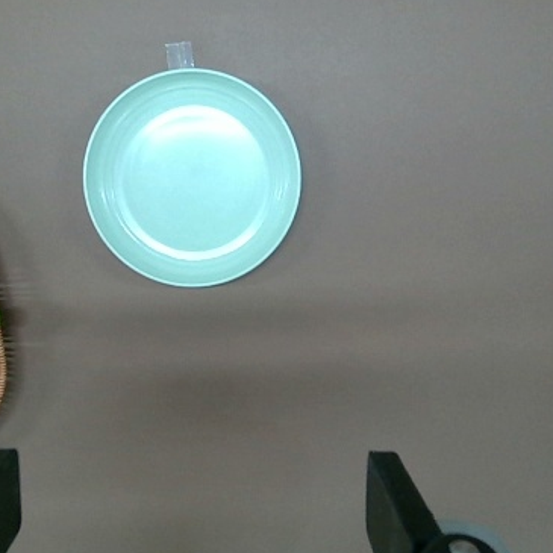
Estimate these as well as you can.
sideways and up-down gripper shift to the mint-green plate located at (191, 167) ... 28 millimeters left / 97 millimeters up
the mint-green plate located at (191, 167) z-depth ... 550 millimeters
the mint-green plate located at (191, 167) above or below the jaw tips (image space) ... above
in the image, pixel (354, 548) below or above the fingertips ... below
